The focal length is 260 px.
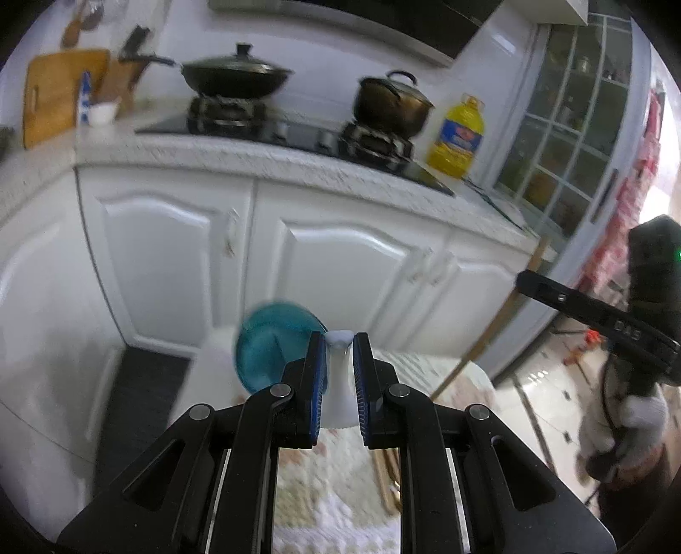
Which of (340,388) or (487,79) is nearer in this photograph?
(340,388)

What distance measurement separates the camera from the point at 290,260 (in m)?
0.573

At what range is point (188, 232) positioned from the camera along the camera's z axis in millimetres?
487

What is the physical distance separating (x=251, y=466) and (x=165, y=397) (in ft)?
2.896

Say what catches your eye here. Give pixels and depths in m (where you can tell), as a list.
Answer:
- white utensil [339, 383]: 0.117 m
- glass-door cabinet [567, 127]
- teal dish [267, 349]: 0.310 m
- lidded pot [392, 101]: 0.541 m
- wok [233, 77]: 0.449 m
- yellow oil bottle [456, 137]: 0.799 m

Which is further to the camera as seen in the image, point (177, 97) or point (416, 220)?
point (177, 97)

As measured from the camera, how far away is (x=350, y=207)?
506 mm

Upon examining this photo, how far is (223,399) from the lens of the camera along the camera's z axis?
32.4 cm

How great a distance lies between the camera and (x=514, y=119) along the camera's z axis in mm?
818

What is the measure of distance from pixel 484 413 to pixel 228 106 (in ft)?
2.605

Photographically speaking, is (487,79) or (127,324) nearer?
(127,324)

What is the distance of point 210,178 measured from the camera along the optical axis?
0.421 m

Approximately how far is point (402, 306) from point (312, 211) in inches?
15.07

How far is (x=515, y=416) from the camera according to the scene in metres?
1.008

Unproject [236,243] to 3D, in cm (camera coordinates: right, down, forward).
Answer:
(-21.3, -7.5, 52.1)

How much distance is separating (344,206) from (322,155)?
11.2 cm

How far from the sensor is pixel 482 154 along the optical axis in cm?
98.7

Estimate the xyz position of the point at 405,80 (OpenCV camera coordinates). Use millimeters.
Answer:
(197, -570, 581)
